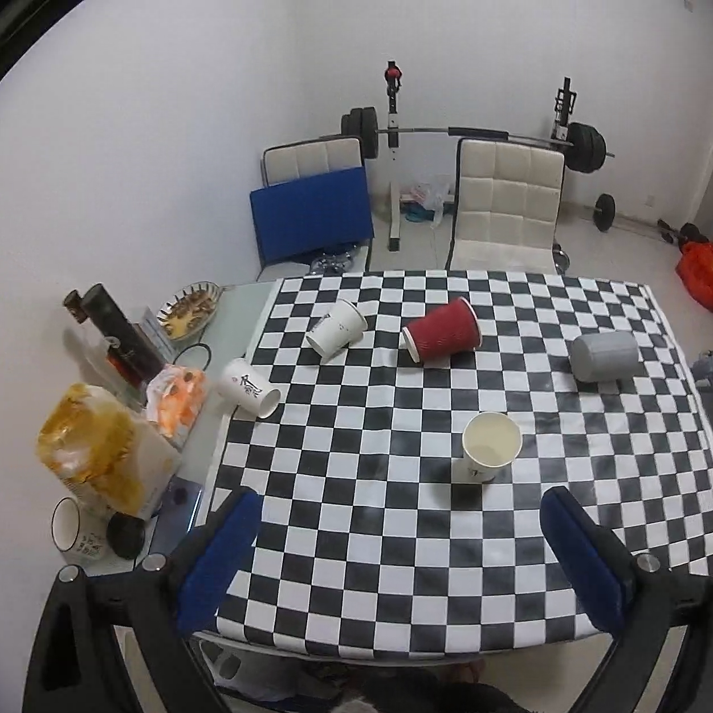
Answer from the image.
Which half of the photo would you search to find the white paper cup @ (492, 438), right or left?
right
Which side of centre would the white paper cup @ (492, 438) appear on in a copy of this photo wrongly mirrored left-to-right once, left or right?
left
